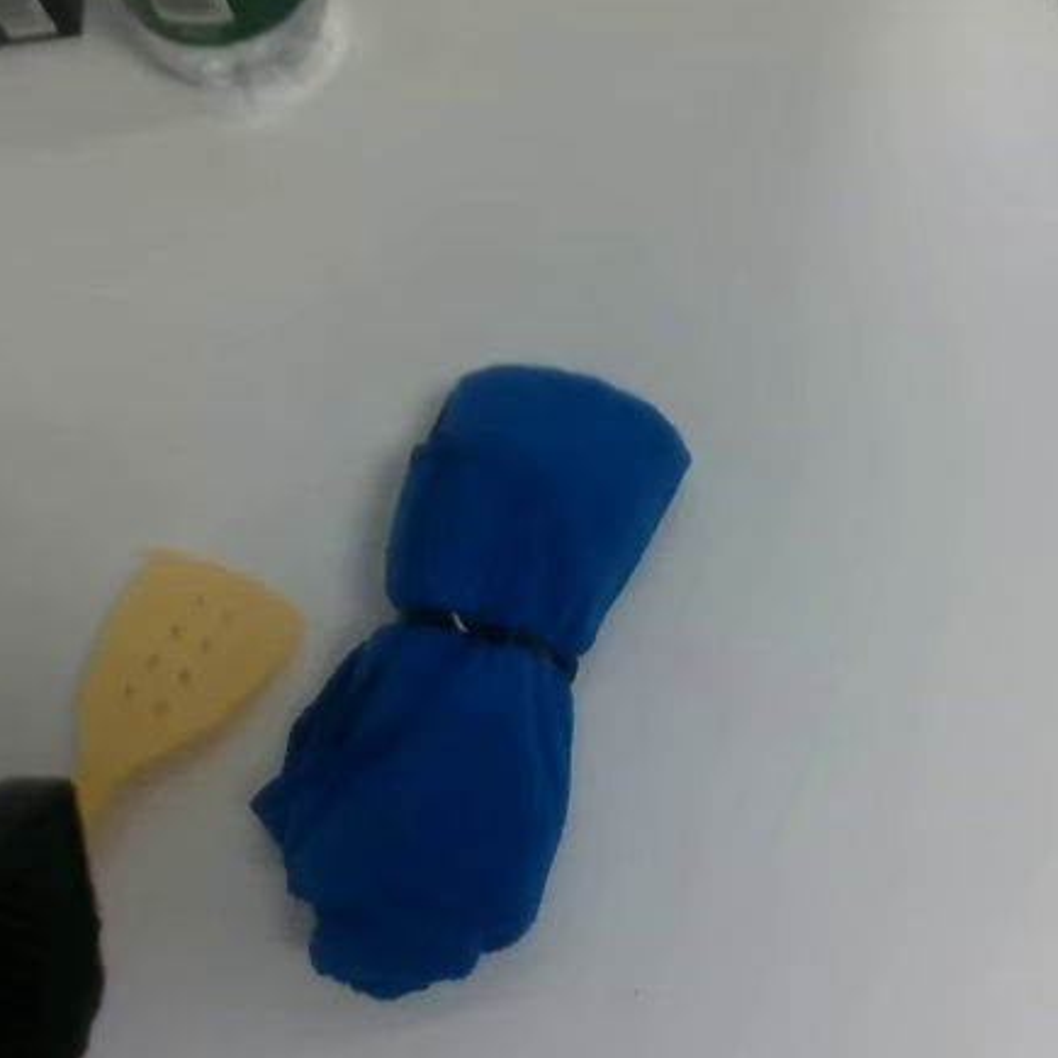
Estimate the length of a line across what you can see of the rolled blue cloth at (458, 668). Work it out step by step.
Actual size ≈ 16.5 cm
Edges: (351, 987), (559, 371)
Size in pixels = √((559 - 351)² + (987 - 371)²) = 650 px
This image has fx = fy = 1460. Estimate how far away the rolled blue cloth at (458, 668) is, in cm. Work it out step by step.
Distance from the camera = focal length · actual size / size in pixels = 1460 · 16.5 / 650 = 37.1 cm
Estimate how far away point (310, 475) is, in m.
0.437
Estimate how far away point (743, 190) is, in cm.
46.8
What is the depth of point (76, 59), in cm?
47.9
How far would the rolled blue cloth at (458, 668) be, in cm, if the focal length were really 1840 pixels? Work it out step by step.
Distance from the camera = focal length · actual size / size in pixels = 1840 · 16.5 / 650 = 46.7 cm
